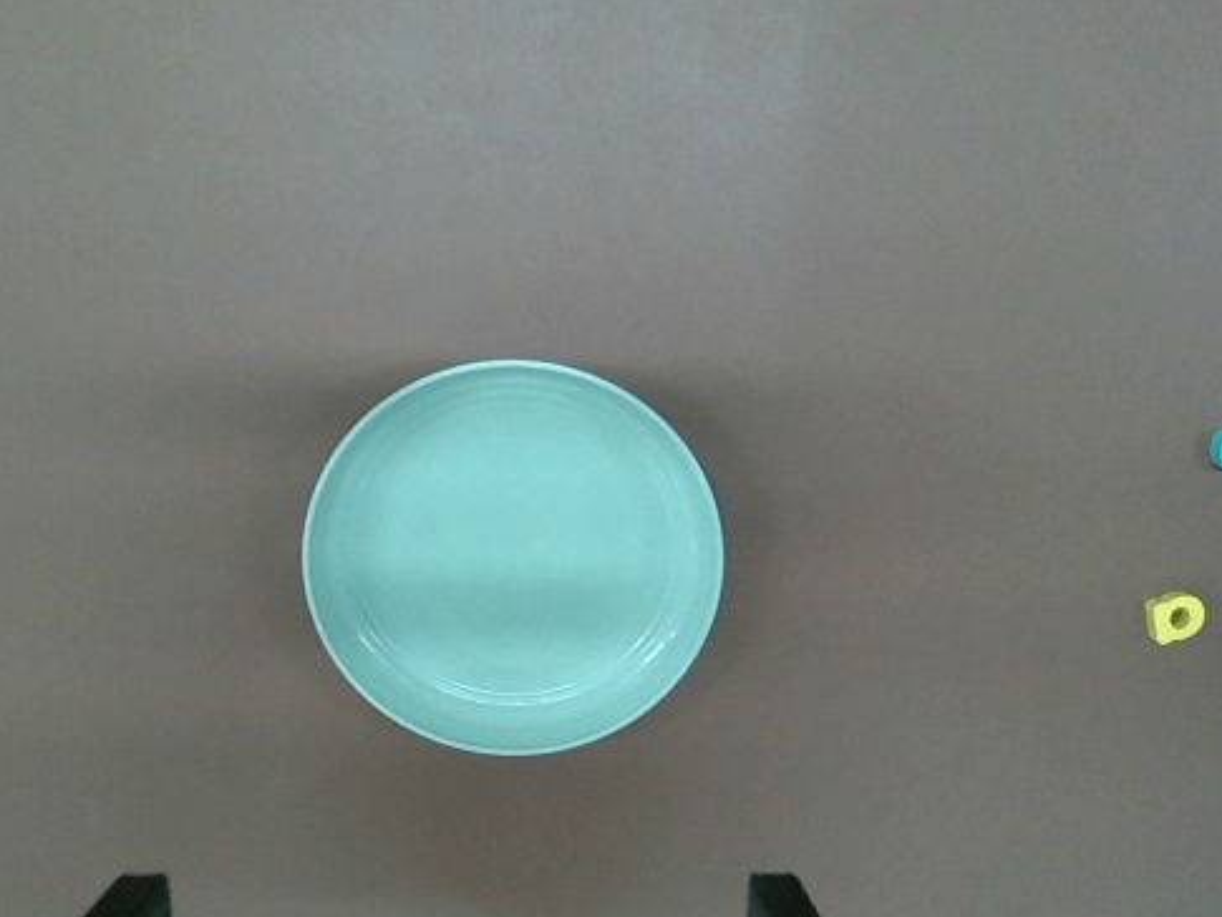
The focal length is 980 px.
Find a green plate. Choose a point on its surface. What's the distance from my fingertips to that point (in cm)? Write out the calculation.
Where the fingertips would meet: pixel (463, 894), depth ~ 16.4 cm
Green plate: pixel (512, 537), depth ~ 47.9 cm
Ahead = object depth - fingertip depth = 47.9 - 16.4 = 31.5 cm
Right of the fingertips ~ 0.5 cm
Down from the fingertips ~ -5.6 cm
Distance = sqrt(ahead**2 + right**2 + down**2) = sqrt(31.5**2 + 0.5**2 + (-5.6)**2) = 32.0 cm
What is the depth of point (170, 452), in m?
0.469
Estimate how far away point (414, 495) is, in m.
0.471
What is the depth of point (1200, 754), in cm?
52.0
